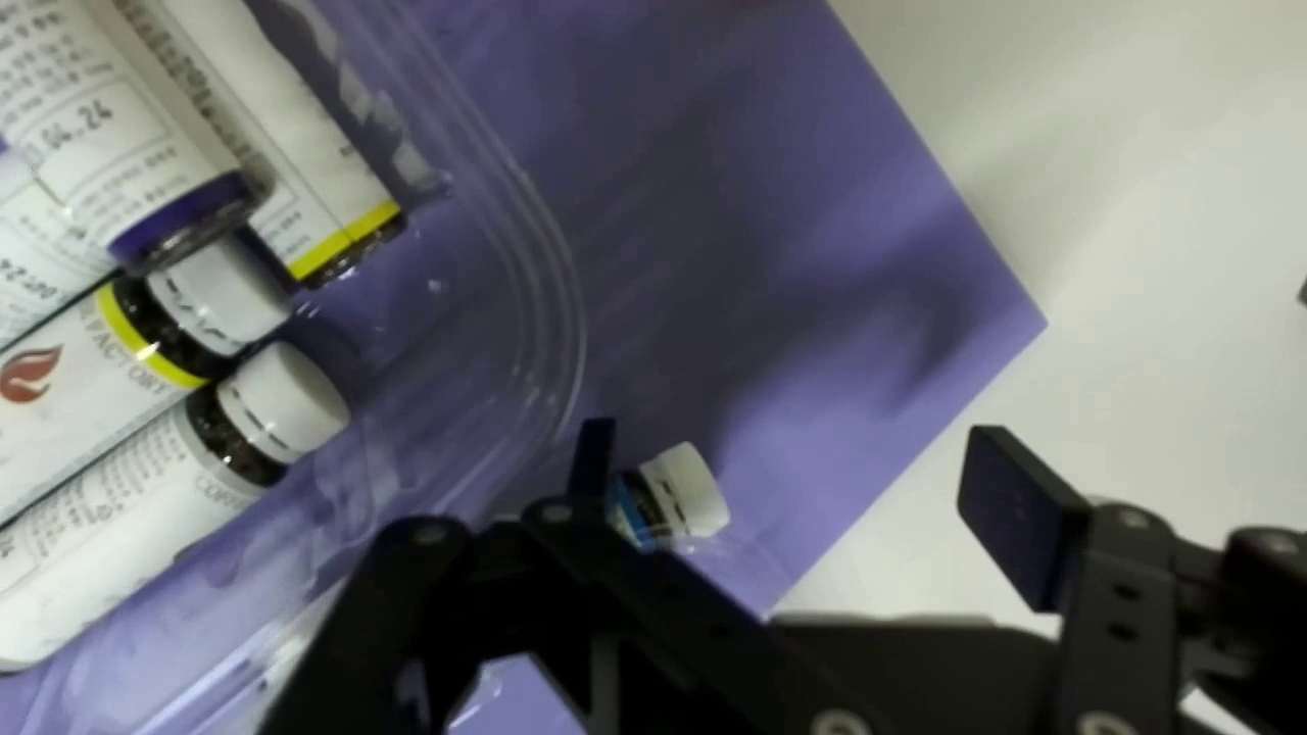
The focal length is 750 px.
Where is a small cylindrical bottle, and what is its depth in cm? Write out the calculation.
Location: (665, 501)
Endpoints: (645, 464), (680, 538)
Size in the image = √((680 − 645)² + (538 − 464)²) = 82 px
True size ≈ 1.9 cm
Depth = focal length × true size ÷ size in the image = 750 × 1.9 ÷ 82 = 17.4 cm
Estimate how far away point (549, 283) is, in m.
0.171
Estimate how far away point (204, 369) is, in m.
0.134
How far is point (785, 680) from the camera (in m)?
0.076
